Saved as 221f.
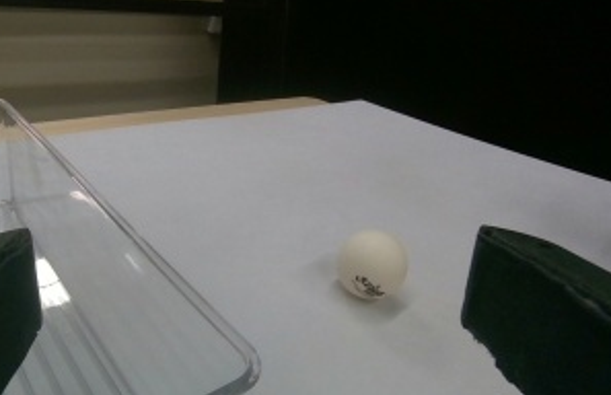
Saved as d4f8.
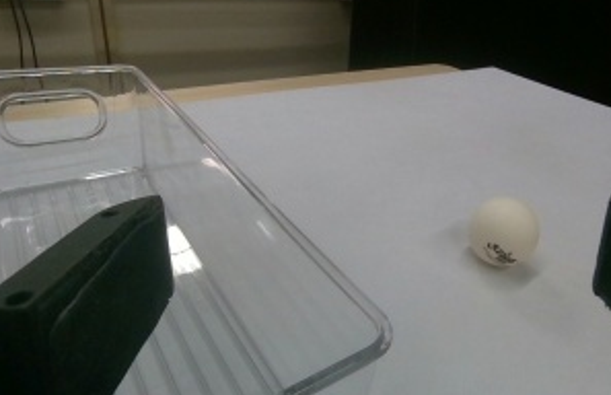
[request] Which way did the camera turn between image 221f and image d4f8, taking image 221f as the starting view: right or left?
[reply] left
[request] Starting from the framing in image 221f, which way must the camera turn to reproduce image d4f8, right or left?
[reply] left
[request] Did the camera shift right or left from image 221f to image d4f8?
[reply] left
